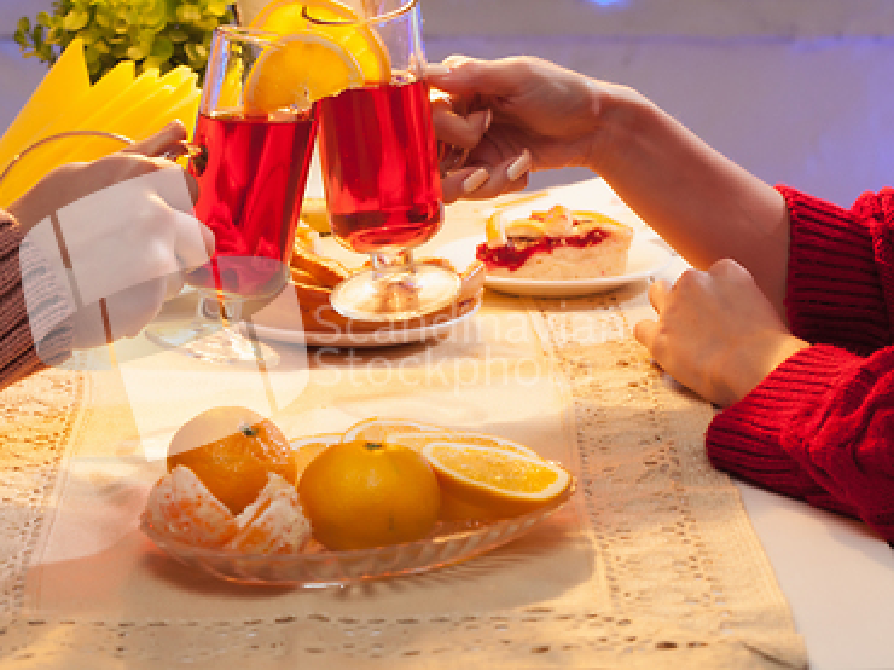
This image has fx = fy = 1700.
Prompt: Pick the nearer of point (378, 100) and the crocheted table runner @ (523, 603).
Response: The crocheted table runner @ (523, 603).

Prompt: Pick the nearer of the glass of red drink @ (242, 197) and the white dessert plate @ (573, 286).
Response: The glass of red drink.

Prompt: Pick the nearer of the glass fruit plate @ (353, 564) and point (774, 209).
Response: The glass fruit plate @ (353, 564).

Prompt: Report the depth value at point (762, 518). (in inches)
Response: Close to 32.2 inches.

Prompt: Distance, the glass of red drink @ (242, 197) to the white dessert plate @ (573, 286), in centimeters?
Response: ~32.3 centimeters

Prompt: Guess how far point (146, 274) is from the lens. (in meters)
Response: About 0.835 meters from the camera.

